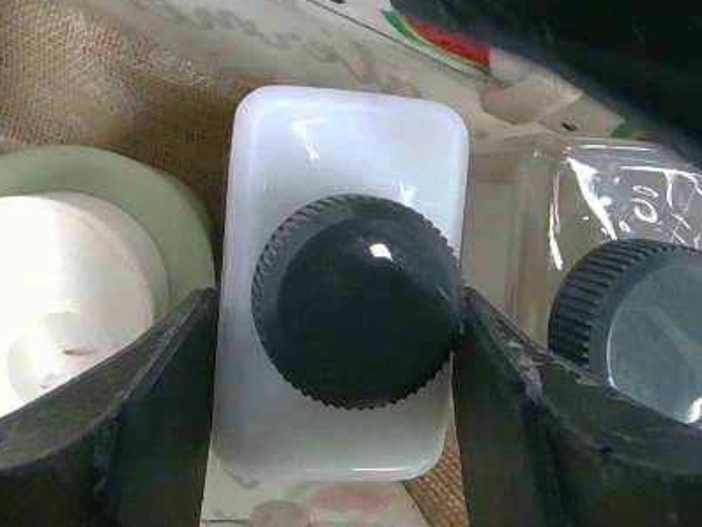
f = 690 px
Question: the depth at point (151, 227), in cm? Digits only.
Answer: 15.5

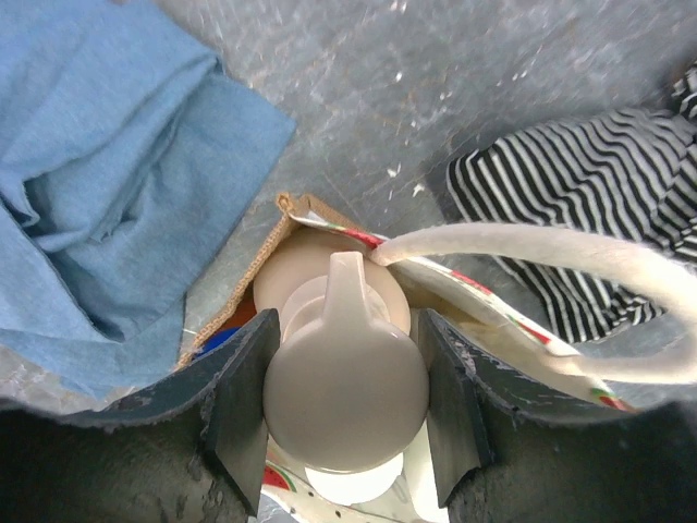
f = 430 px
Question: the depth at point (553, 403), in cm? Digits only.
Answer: 6.9

